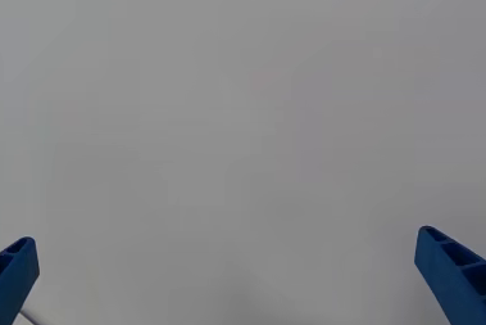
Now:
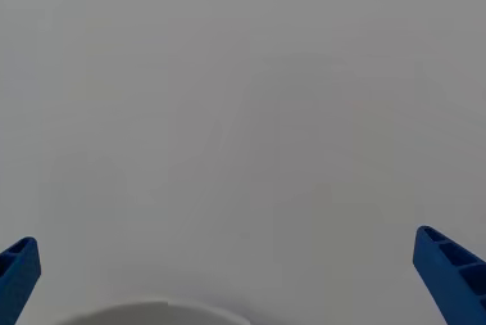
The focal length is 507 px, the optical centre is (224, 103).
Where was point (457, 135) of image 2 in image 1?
out of view
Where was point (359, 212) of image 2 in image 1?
out of view
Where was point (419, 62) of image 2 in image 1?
out of view
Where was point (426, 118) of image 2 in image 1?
out of view
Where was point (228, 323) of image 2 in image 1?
out of view
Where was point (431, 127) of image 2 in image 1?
out of view
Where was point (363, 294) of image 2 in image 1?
out of view
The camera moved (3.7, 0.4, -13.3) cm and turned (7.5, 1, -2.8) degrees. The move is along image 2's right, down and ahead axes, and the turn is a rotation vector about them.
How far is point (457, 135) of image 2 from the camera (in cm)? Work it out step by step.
In image 1: out of view, so can't triangulate
Depth by eye ≈ 23.7 cm
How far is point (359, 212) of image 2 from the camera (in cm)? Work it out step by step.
In image 1: out of view, so can't triangulate
Depth by eye ≈ 28.2 cm
